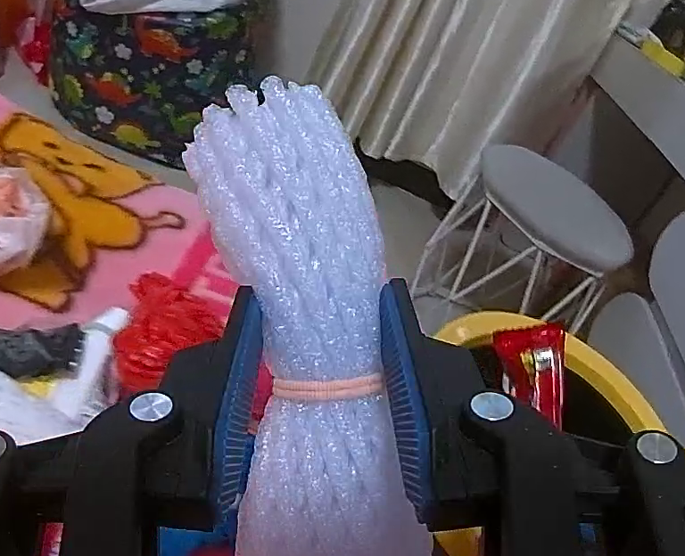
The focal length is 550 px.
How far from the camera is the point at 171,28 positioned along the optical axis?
1013 millimetres

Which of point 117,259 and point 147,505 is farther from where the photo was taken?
point 117,259

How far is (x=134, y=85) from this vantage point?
1.112 m

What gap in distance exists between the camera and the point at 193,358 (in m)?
0.096

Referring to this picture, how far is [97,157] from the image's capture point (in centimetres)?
41.9

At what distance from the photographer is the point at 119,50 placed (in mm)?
1049

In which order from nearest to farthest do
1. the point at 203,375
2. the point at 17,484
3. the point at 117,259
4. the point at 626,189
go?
the point at 17,484 → the point at 203,375 → the point at 117,259 → the point at 626,189

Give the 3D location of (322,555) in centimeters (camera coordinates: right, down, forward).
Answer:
(-0.4, 6.2, 11.0)

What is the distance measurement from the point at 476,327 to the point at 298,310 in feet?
1.148

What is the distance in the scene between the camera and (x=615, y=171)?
1503 millimetres

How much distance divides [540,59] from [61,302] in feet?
4.224

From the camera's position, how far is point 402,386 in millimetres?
93

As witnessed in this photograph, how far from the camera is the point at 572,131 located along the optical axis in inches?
56.87

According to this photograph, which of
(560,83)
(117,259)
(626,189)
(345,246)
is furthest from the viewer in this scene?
(626,189)

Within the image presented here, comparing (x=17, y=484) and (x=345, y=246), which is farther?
(x=345, y=246)

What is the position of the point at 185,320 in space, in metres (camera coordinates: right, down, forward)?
(-0.079, 0.023, 0.273)

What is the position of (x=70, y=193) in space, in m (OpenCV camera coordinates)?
(-0.198, -0.056, 0.364)

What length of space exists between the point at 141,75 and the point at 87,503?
3.947ft

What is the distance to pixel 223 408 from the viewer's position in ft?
0.279

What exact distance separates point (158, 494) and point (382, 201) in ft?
5.123

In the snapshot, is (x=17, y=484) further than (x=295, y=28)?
No

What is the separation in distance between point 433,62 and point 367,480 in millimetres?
1379

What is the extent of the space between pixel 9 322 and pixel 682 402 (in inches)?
32.93
